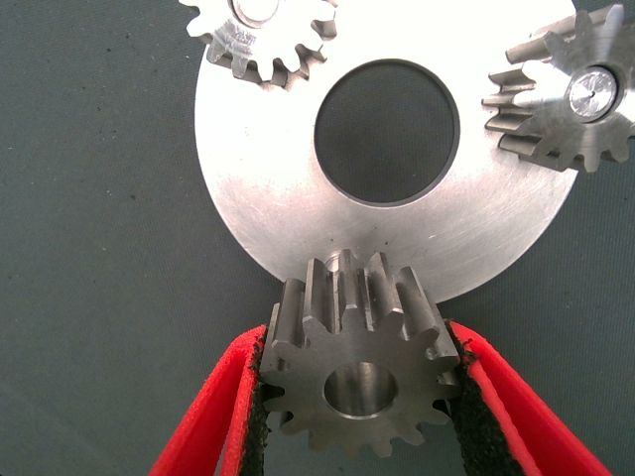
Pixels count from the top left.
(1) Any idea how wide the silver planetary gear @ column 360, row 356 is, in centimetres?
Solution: Approx. 4.0 cm.
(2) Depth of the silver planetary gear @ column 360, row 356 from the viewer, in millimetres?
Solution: Approx. 76 mm.
